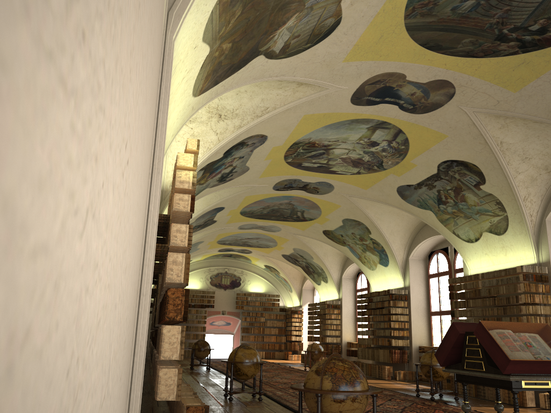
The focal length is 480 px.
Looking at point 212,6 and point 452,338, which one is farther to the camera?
point 452,338

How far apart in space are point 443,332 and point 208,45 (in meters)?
17.6

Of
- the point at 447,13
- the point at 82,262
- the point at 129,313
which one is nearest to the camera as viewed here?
the point at 82,262

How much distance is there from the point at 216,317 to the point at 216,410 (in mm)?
26255

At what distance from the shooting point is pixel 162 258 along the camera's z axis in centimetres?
868

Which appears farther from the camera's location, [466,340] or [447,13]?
[447,13]

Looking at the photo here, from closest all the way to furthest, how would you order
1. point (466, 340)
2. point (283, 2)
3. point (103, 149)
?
point (103, 149) → point (283, 2) → point (466, 340)

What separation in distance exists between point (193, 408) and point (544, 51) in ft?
30.5

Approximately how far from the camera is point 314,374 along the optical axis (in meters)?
6.49

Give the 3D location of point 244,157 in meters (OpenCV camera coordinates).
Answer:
(-0.93, -1.73, 14.07)

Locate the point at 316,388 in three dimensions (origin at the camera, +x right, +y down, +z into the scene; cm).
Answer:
(54, 230, 635)

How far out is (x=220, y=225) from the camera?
80.0 feet

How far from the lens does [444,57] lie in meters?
10.1

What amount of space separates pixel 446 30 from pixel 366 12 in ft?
6.50

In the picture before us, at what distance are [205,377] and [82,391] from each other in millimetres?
19057

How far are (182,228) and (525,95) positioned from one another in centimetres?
842

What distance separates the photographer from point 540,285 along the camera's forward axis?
44.5 ft

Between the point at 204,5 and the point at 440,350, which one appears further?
the point at 440,350

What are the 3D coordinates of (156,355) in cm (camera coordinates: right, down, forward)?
(-263, 310, 1057)

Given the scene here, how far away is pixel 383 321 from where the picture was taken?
22.0 meters

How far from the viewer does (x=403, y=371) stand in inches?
783

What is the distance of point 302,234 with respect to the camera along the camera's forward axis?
86.1 ft

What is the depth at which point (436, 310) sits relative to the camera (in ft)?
67.7
